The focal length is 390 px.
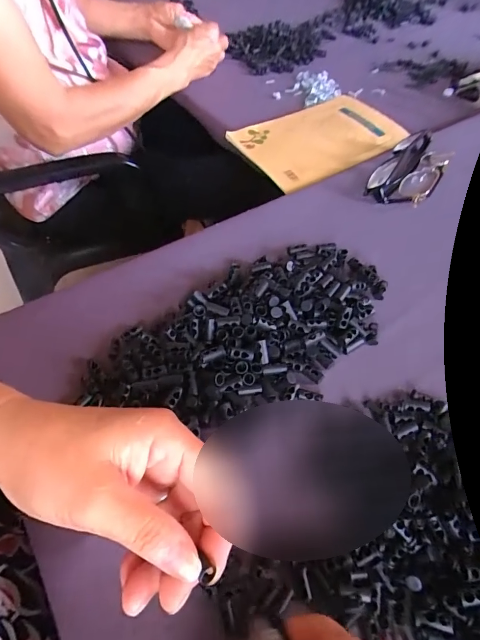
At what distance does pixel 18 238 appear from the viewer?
2.241ft

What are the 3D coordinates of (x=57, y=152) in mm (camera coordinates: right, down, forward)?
(-232, -212, 489)

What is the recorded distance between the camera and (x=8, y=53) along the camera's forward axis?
15.73 inches

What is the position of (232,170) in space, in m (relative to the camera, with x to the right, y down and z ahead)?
(-0.013, -0.262, 0.678)

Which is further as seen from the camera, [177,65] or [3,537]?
[177,65]

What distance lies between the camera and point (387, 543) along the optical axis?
0.232 metres

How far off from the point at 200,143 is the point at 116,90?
0.166m

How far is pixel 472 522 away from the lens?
0.225 m

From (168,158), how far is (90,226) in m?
0.193

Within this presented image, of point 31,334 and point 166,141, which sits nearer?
point 31,334

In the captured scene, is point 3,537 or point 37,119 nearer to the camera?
point 3,537

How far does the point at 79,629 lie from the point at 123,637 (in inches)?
0.99

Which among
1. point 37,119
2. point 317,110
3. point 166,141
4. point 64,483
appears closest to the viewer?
point 64,483

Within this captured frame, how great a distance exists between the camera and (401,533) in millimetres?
229

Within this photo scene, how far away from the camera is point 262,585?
0.222m

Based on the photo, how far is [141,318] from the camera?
33.3cm

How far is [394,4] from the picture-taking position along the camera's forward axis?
85.0 centimetres

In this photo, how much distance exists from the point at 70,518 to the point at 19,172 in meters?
0.493

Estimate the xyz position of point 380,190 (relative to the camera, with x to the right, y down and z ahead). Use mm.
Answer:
(152, -140, 417)

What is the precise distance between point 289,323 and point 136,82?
439 millimetres

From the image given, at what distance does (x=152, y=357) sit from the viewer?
29.5 centimetres

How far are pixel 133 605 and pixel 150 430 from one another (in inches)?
3.23

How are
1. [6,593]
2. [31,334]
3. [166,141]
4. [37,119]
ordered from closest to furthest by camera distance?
[6,593] → [31,334] → [37,119] → [166,141]
